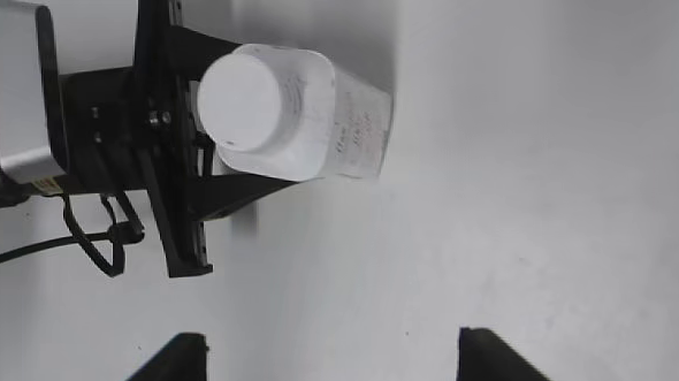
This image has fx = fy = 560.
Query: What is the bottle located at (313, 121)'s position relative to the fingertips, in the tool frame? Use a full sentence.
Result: To land the fingertips on the bottle located at (313, 121), translate the gripper 0.2 inches left, 1.0 inches up and 5.7 inches forward.
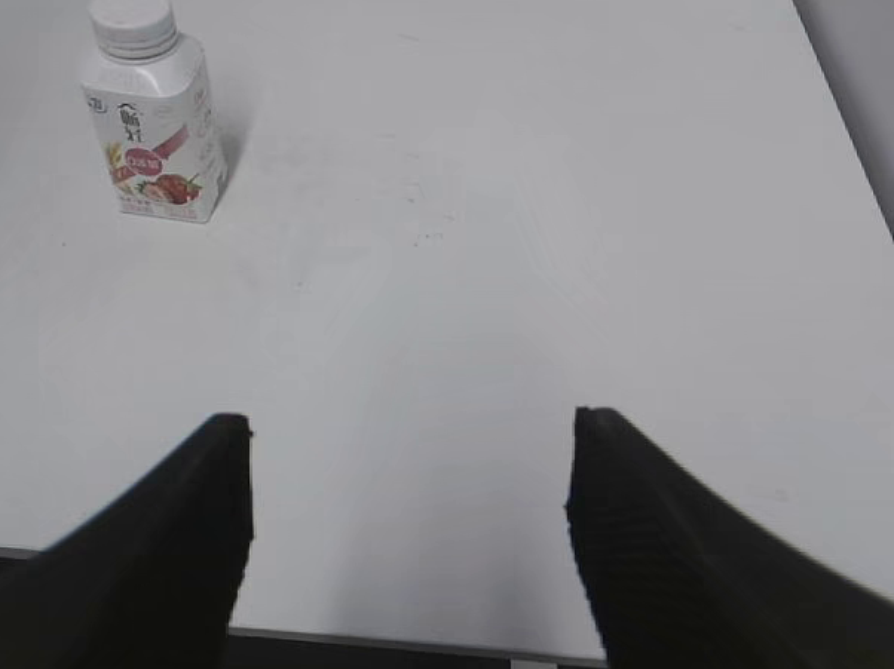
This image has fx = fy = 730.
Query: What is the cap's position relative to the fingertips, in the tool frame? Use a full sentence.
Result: To land the fingertips on the cap, translate the gripper 5.2 inches left, 2.2 inches up and 11.5 inches forward.
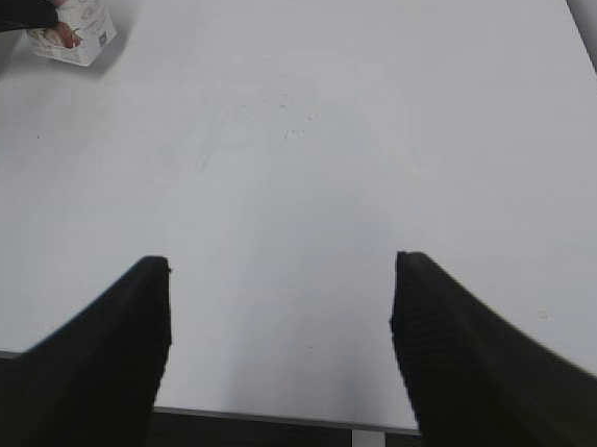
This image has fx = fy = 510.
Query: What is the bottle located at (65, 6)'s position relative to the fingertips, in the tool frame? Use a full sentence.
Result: To land the fingertips on the bottle located at (65, 6), translate the gripper 6.6 inches left, 1.3 inches up and 13.1 inches forward.
